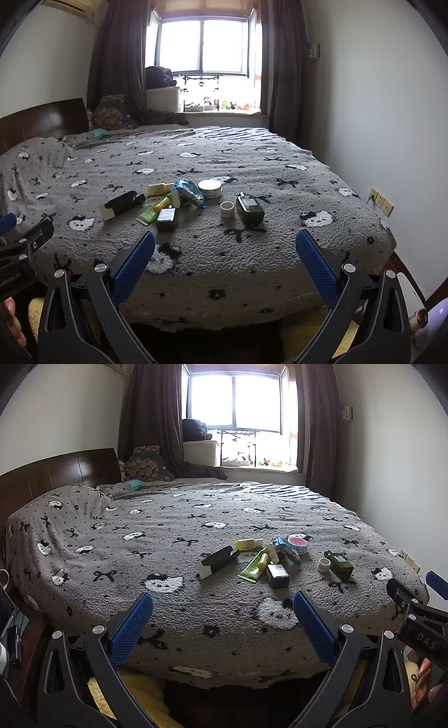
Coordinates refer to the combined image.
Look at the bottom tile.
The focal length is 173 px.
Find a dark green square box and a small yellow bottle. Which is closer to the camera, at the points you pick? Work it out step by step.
Dark green square box: at (277, 576), depth ≈ 35.0 cm
Small yellow bottle: at (249, 543), depth ≈ 48.6 cm
Comparison: 35.0 < 48.6
Closer: dark green square box
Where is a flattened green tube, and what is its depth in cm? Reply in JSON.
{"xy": [252, 567], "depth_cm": 41.5}
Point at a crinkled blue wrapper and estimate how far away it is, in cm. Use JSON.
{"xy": [286, 548], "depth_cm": 42.0}
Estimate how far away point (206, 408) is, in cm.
199.4
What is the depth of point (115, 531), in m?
0.638
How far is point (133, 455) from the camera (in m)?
1.531
